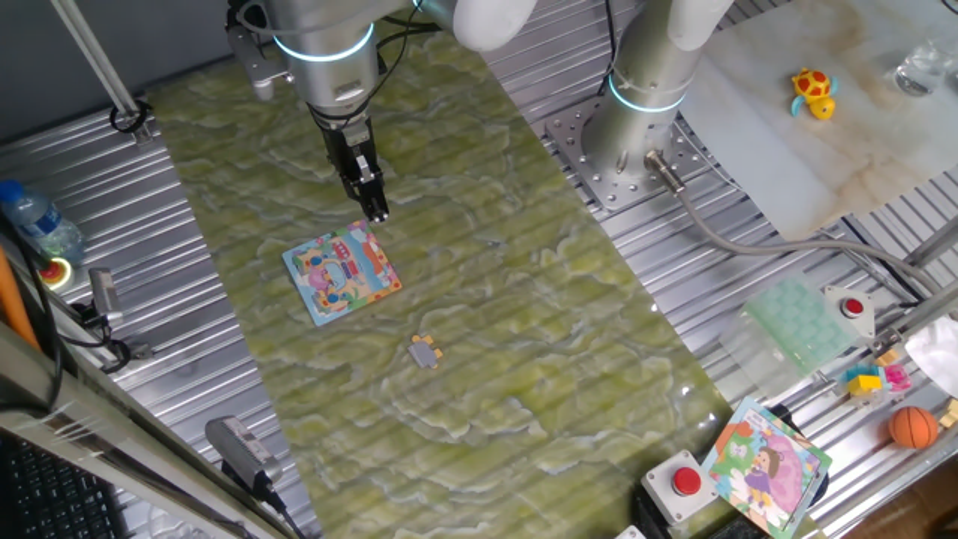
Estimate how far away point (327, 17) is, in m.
0.634
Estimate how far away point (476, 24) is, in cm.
62.0
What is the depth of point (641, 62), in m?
1.010
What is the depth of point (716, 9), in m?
0.919
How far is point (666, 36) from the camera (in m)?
0.952
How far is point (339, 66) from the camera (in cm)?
69.4
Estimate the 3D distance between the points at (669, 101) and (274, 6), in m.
0.651
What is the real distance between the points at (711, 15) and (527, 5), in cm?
39.6
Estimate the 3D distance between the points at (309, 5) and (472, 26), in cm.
14.7
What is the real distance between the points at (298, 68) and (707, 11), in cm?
54.4
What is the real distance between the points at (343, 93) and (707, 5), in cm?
49.7
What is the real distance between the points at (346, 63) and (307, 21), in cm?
6.9
